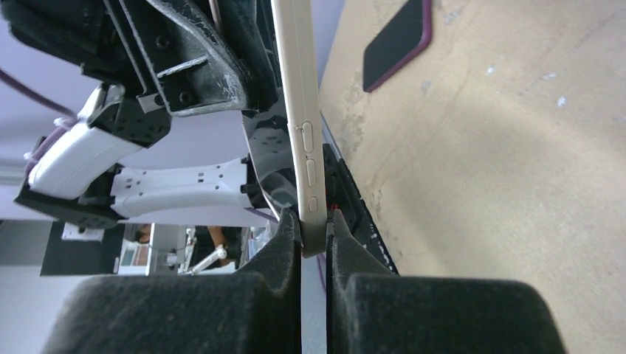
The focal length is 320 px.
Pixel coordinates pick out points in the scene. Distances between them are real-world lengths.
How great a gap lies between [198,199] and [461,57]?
0.382 m

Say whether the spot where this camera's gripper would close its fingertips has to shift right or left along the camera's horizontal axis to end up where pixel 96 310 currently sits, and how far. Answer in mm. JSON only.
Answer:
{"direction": "left", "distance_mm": 21}

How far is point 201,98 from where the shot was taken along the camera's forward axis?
17.3cm

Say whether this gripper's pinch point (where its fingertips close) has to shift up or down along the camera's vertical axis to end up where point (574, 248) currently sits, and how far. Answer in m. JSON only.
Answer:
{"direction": "down", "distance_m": 0.026}

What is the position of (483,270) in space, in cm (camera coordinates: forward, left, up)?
(25.7, -13.2, -7.1)

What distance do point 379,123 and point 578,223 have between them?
271 millimetres

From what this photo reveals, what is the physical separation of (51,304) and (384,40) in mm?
445

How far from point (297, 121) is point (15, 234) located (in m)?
3.800

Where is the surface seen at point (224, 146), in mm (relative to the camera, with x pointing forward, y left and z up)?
(772, 227, 87)

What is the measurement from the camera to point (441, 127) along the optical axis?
316mm

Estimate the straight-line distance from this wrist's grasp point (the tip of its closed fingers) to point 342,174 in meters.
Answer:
0.373

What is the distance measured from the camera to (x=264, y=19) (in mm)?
140

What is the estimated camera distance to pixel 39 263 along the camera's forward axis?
8.867 ft

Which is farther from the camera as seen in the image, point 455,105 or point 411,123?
point 411,123

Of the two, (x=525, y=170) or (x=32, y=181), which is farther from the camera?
(x=32, y=181)

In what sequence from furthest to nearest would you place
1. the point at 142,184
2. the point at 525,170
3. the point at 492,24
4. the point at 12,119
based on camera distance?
the point at 12,119, the point at 142,184, the point at 492,24, the point at 525,170

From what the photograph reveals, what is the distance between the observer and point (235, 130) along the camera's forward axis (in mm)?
755

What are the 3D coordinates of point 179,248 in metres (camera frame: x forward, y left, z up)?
(1.275, 0.556, -0.263)

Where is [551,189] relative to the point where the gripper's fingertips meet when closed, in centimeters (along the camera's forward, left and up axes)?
(6.1, -15.6, 1.1)

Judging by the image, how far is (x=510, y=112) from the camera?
0.244m

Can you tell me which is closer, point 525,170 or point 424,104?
point 525,170

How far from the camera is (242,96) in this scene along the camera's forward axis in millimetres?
133

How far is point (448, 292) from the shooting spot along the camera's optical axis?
0.033 metres

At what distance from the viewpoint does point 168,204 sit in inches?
18.62

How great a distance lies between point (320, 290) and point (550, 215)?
42.0 cm

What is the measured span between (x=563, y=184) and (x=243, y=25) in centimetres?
21.3

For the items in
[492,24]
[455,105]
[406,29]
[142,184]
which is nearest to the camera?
[492,24]
